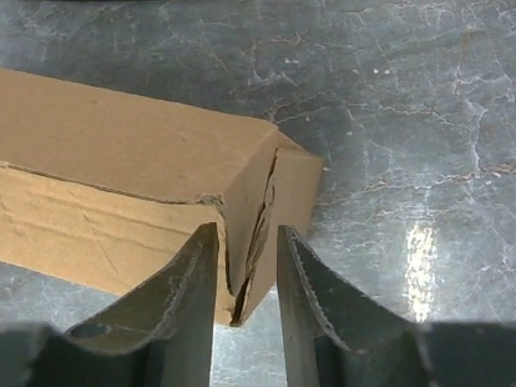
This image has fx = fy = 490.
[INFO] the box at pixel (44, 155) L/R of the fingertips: Left
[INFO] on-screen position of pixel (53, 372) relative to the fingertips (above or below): Below
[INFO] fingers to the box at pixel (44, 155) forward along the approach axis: 2.1 centimeters
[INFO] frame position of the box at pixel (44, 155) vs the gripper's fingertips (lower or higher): Higher
